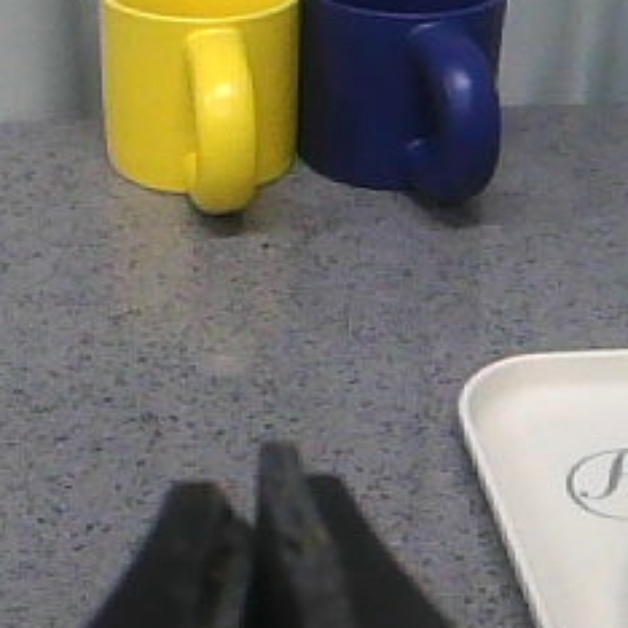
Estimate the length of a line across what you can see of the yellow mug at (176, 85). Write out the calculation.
Real size ≈ 8.4 cm
Edge pixels: (103, 85), (296, 85)
Apparent size = 296 - 103 = 193 px
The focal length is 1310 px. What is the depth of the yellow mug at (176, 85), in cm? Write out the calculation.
Distance from the camera = focal length · real size / apparent size = 1310 · 8.4 / 193 = 57.0 cm
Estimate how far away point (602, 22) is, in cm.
65.7
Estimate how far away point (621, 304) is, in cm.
49.7
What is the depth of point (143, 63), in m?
0.548
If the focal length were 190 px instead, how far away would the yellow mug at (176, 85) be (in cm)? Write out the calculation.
Distance from the camera = focal length · real size / apparent size = 190 · 8.4 / 193 = 8.3 cm
